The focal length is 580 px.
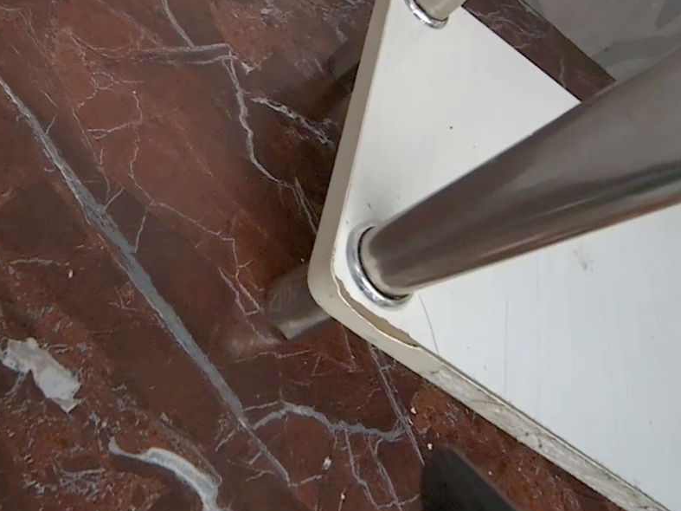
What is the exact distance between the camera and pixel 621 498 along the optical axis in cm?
30.2

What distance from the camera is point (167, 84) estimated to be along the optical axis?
10.93 inches

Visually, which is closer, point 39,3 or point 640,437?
point 39,3

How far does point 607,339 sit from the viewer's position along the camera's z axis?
0.315 meters

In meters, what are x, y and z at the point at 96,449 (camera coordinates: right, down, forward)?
(-0.089, 0.066, 0.209)

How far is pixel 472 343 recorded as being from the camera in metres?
0.255

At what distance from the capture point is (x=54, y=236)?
0.219 metres

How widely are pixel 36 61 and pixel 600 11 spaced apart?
530mm

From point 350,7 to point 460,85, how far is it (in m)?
0.124

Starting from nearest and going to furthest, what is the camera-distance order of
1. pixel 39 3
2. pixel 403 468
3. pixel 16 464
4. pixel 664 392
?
pixel 16 464, pixel 39 3, pixel 403 468, pixel 664 392

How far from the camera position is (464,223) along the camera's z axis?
0.197 m

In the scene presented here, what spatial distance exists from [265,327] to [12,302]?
0.113m

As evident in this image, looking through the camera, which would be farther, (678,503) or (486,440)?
(486,440)

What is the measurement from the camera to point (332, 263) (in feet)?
0.730

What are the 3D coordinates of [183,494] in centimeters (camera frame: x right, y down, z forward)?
(-6.1, 8.3, 22.7)

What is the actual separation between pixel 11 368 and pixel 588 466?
231 millimetres

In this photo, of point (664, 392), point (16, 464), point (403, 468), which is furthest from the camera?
point (664, 392)

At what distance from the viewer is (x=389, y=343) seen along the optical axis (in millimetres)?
237

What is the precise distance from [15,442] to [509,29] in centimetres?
47.6

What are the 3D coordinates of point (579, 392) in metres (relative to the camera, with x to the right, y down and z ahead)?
(0.092, 0.049, 0.289)

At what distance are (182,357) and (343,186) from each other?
3.64 inches

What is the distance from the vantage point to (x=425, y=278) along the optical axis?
218 mm

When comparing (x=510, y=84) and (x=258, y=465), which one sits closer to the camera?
(x=258, y=465)
